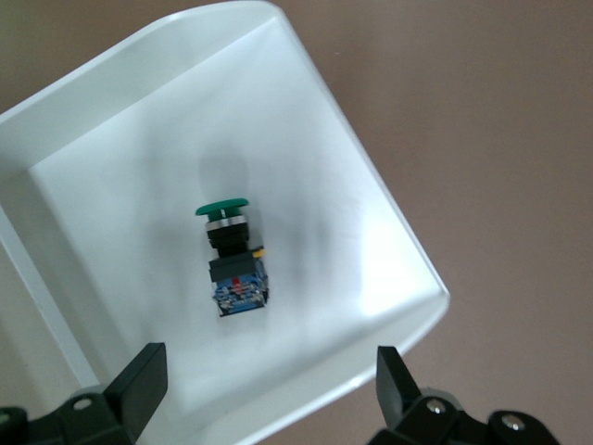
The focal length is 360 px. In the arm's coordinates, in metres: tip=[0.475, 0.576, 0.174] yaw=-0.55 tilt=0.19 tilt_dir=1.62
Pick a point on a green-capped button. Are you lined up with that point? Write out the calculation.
Green-capped button: at (231, 250)
Where the gripper would land: (299, 308)
Error right in the image ≈ -0.044 m
Error up in the image ≈ 0.046 m
Image right, in the arm's axes = (cos(yaw), sin(yaw)) = (cos(-0.55), sin(-0.55)) = (0.853, -0.523)
Image up, in the arm's axes = (-sin(yaw), cos(yaw)) = (0.523, 0.853)
Move = error right × image right + error up × image up = -0.044 × (0.853, -0.523) + 0.046 × (0.523, 0.853) = (-0.013, 0.062) m
Target = tip + move = (0.475, 0.576) + (-0.013, 0.062) = (0.462, 0.638) m
Distance to move = √((-0.013)² + 0.062²) = 0.063 m
Lined up (within 0.02 m)? 0.063 ≥ 0.02, so no
